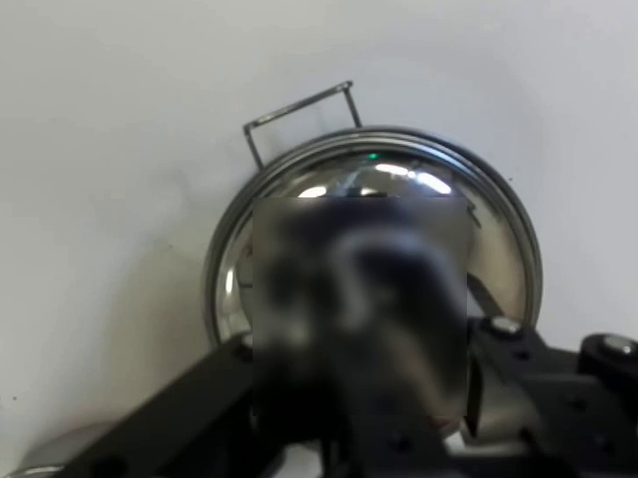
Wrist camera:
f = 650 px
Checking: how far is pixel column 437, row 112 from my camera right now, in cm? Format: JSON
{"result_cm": 22}

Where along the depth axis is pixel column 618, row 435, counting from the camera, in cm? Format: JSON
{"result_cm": 10}

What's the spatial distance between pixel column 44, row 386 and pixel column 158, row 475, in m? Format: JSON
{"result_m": 0.17}

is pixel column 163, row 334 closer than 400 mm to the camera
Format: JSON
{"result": true}

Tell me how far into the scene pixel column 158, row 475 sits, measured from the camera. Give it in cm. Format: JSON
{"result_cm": 9}

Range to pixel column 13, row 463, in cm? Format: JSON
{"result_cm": 25}

